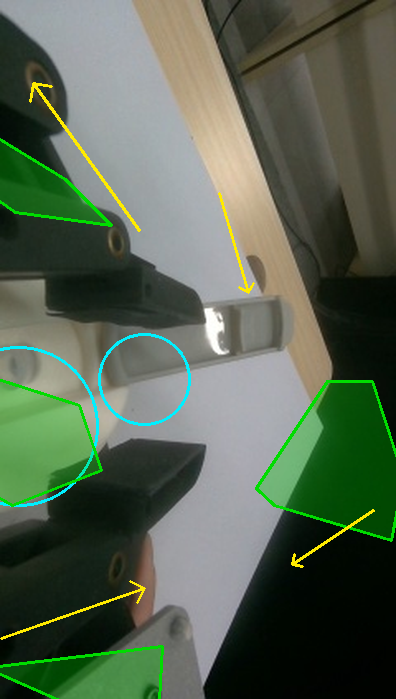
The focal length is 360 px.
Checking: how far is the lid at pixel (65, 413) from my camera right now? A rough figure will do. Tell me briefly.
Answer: It's 11 cm away.
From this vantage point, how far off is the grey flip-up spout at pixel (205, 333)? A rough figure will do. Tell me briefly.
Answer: The camera is 13 cm from the grey flip-up spout at pixel (205, 333).
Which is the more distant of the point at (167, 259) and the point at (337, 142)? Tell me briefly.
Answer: The point at (337, 142) lies farther out.
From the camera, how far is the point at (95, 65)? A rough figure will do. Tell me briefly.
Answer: Looks like 22 cm.
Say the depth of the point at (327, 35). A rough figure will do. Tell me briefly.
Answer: Maybe 107 cm.
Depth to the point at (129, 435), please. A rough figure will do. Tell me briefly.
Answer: 27 cm.
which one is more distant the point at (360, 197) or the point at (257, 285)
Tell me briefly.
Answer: The point at (360, 197) lies farther out.
